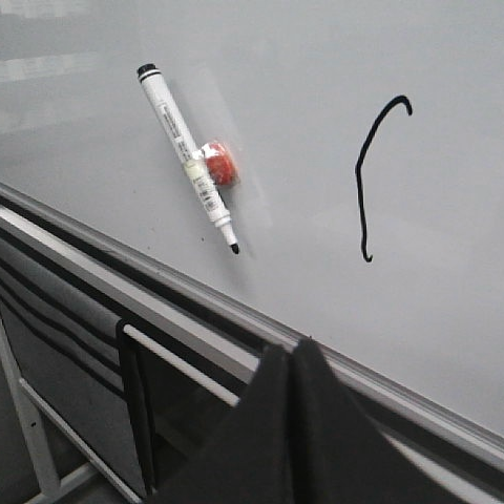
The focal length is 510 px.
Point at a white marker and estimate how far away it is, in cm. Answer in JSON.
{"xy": [153, 83], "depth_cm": 34.0}
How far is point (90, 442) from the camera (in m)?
0.787
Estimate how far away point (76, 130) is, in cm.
48.9
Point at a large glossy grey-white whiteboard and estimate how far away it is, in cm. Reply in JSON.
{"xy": [486, 305], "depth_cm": 25.9}
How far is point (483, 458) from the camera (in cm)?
28.3
